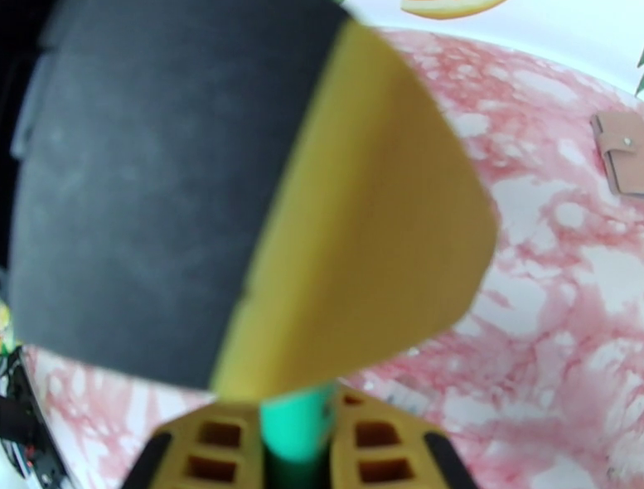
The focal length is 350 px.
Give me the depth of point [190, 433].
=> 6.1 cm
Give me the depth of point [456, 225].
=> 3.3 cm
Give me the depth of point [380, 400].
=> 7.6 cm
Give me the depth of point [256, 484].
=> 5.0 cm
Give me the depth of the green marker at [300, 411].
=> 6.1 cm
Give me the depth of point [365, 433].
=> 7.0 cm
